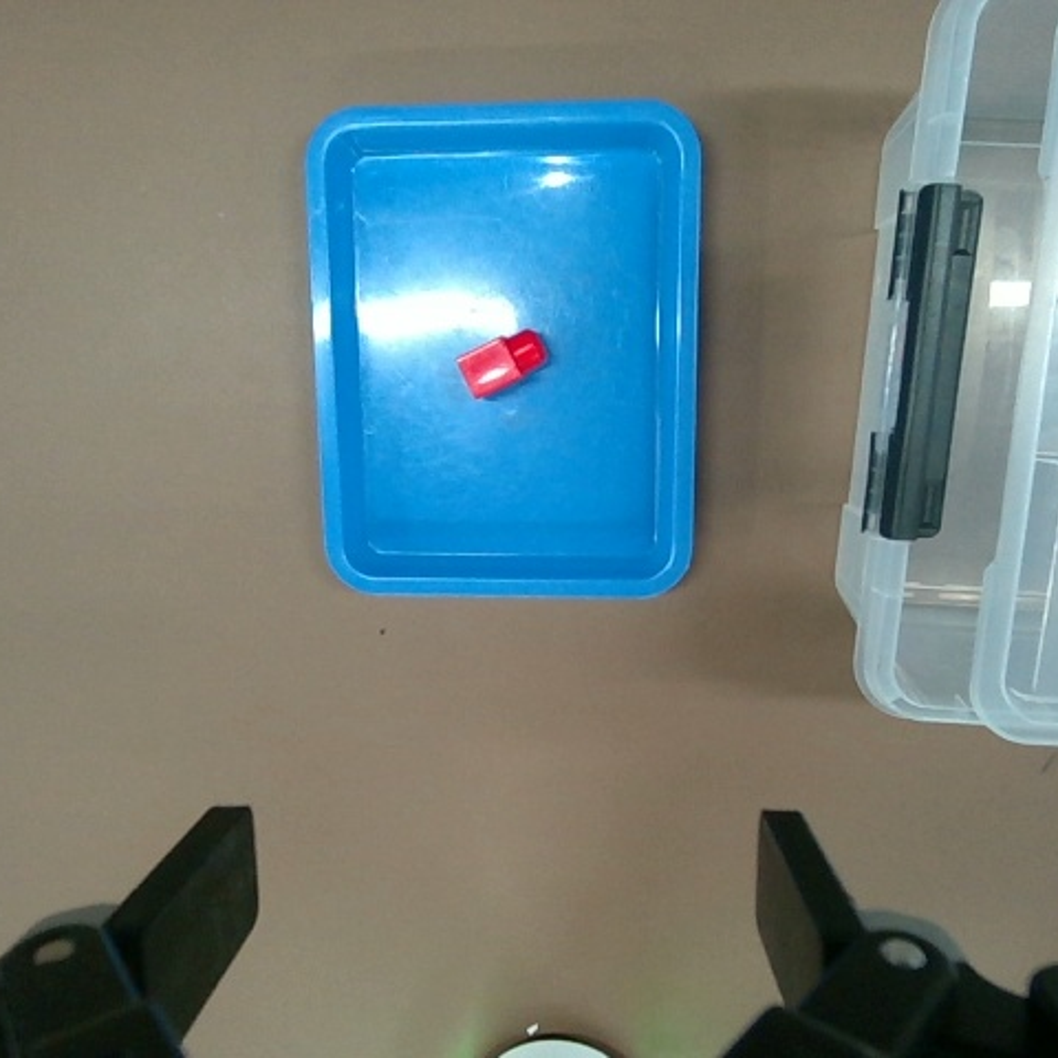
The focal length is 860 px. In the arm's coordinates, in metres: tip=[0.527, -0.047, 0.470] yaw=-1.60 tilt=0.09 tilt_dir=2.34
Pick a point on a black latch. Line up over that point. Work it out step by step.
Black latch: pixel (937, 219)
Where the gripper would land: (585, 525)
Error right in the image ≈ 0.183 m
Error up in the image ≈ 0.174 m
Image right, in the arm's axes = (cos(yaw), sin(yaw)) = (cos(-1.60), sin(-1.60)) = (-0.029, -1.000)
Image up, in the arm's axes = (-sin(yaw), cos(yaw)) = (1.000, -0.029)
Move = error right · image right + error up · image up = 0.183 · (-0.029, -1.000) + 0.174 · (1.000, -0.029) = (0.169, -0.188) m
Target = tip + move = (0.527, -0.047) + (0.169, -0.188) = (0.696, -0.235) m
Distance to move = √(0.169² + (-0.188)²) = 0.253 m
Lined up before the move (within 0.02 m)? 0.253 ≥ 0.02, so no
